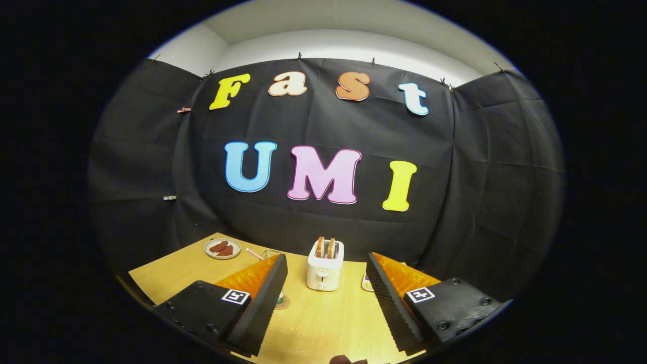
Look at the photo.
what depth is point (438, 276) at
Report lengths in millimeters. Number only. 766
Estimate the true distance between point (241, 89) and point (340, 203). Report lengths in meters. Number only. 1.046
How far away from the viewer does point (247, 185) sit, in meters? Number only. 0.847
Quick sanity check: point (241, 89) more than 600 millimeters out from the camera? yes
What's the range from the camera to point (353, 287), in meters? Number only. 0.550
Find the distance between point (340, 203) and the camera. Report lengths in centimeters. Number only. 84.0
